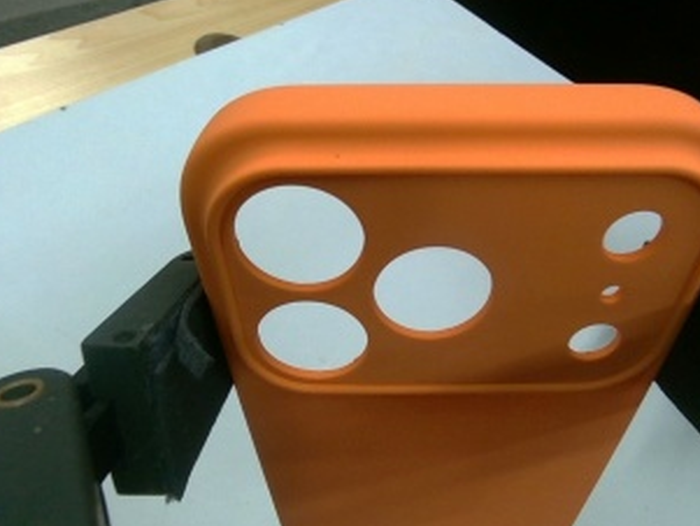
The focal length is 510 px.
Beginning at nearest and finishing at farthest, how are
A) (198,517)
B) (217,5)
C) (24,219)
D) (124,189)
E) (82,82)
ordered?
1. (198,517)
2. (24,219)
3. (124,189)
4. (82,82)
5. (217,5)

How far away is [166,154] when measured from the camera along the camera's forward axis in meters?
0.35

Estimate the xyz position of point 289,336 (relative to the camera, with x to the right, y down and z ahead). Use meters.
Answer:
(-0.034, 0.042, 0.292)

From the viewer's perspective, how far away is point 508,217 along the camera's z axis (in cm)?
6.1

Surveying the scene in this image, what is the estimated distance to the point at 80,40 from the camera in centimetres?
42.4

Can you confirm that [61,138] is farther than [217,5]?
No

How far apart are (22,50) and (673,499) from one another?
551 mm

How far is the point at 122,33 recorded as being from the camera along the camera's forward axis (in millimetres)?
438

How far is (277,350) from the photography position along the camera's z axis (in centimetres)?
28.6

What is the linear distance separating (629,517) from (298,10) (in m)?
0.51

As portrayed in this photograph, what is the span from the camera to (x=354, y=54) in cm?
45.1

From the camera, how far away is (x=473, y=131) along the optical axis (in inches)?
2.21

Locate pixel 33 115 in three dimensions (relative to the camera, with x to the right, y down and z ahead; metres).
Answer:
(-0.225, -0.106, 0.373)

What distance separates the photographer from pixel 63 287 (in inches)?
11.18

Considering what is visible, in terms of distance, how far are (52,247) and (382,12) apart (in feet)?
1.23

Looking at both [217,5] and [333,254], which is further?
[217,5]

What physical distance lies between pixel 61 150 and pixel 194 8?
0.722 feet
